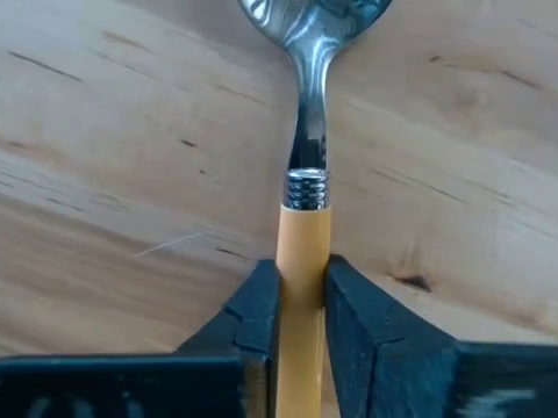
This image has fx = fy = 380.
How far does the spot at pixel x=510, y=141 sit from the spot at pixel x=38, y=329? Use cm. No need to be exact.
15 centimeters
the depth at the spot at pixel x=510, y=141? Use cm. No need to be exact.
11 centimeters
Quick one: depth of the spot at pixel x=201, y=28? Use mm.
93 millimeters
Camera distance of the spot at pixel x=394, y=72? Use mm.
98 millimeters
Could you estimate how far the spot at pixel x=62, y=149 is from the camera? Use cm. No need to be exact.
10 centimeters
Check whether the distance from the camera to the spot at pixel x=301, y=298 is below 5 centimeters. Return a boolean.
False
